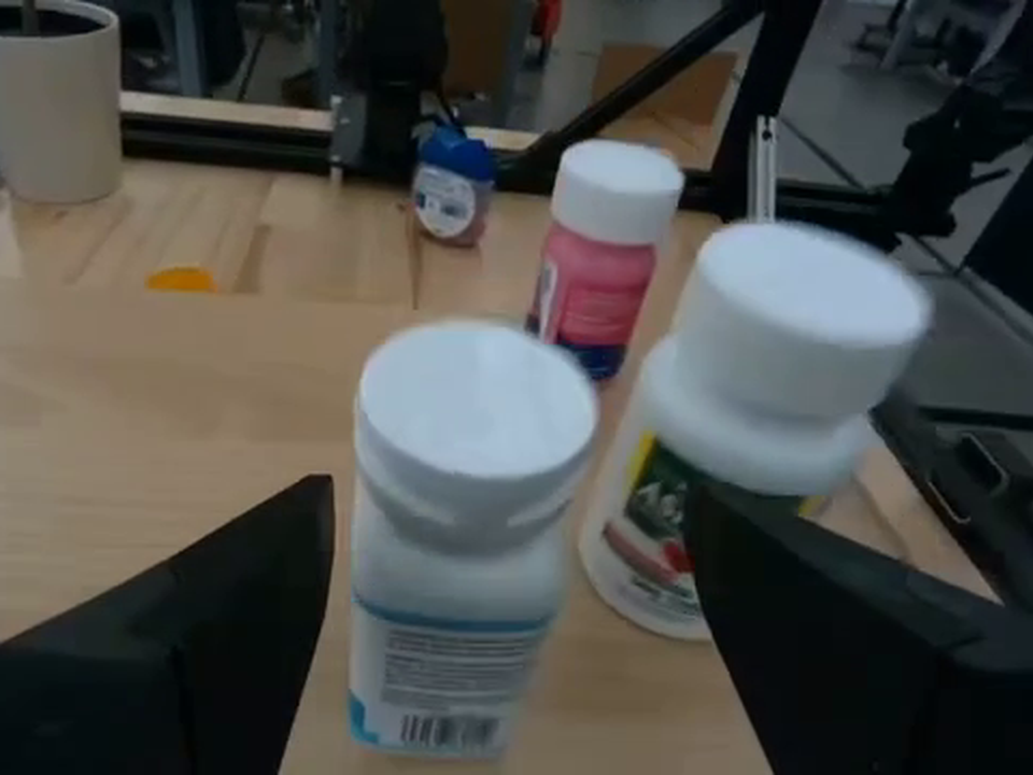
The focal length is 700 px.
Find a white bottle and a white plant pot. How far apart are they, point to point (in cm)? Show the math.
White bottle: pixel (786, 351), depth ≈ 12.9 cm
White plant pot: pixel (39, 82), depth ≈ 53.7 cm
Difference in the image plane ≈ 45.3 cm
Depth difference = 53.7 - 12.9 = 40.8 cm
Straight-line distance = √(difference in the image plane² + depth difference²) = √(45.3² + 40.8²) = 61.0 cm
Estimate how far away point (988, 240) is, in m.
2.688
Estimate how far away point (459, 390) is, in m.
0.106
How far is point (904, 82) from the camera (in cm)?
457.5
